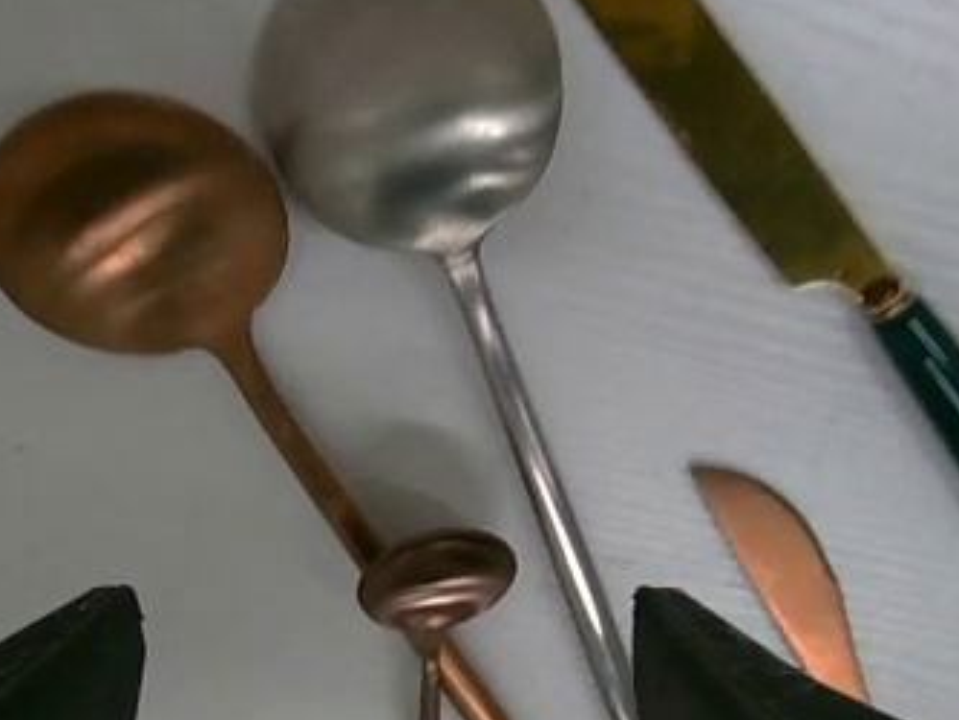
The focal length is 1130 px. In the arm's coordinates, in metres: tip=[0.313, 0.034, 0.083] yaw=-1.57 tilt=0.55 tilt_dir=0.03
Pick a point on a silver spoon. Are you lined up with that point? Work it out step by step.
Silver spoon: pixel (410, 82)
Spot straight below the gripper: (399, 452)
Error right in the picture ≈ 0.003 m
Error up in the picture ≈ 0.066 m
Picture right, in the arm's axes = (cos(yaw), sin(yaw)) = (cos(-1.57), sin(-1.57)) = (0.001, -1.000)
Picture up, in the arm's axes = (-sin(yaw), cos(yaw)) = (1.000, 0.001)
Move = error right × picture right + error up × picture up = 0.003 × (0.001, -1.000) + 0.066 × (1.000, 0.001) = (0.066, -0.003) m
New position = tip + move = (0.313, 0.034) + (0.066, -0.003) = (0.379, 0.031) m
Length of the move = √(0.066² + (-0.003)²) = 0.066 m
Lined up (within 0.02 m)? 0.066 ≥ 0.02, so no
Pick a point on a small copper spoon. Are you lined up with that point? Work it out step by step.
Small copper spoon: pixel (439, 580)
Spot straight below the gripper: (399, 452)
Error right in the picture ≈ 0.007 m
Error up in the picture ≈ -0.018 m
Picture right, in the arm's axes = (cos(yaw), sin(yaw)) = (cos(-1.57), sin(-1.57)) = (0.001, -1.000)
Picture up, in the arm's axes = (-sin(yaw), cos(yaw)) = (1.000, 0.001)
Move = error right × picture right + error up × picture up = 0.007 × (0.001, -1.000) + (-0.018) × (1.000, 0.001) = (-0.018, -0.007) m
New position = tip + move = (0.313, 0.034) + (-0.018, -0.007) = (0.295, 0.027) m
Length of the move = √((-0.018)² + (-0.007)²) = 0.019 m
Lined up (within 0.02 m)? 0.019 < 0.02, so yes
